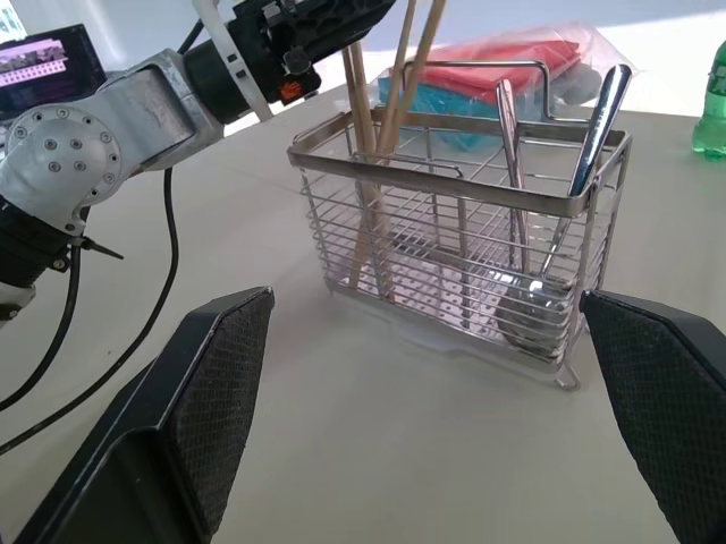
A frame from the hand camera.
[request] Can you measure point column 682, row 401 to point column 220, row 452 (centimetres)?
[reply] 7.2
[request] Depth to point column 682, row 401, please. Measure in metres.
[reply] 0.068
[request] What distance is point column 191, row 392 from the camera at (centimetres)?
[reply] 6.2
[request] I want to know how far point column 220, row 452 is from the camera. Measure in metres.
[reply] 0.070
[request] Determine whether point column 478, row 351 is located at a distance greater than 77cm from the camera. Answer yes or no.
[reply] No.
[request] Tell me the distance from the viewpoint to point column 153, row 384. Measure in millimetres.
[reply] 62
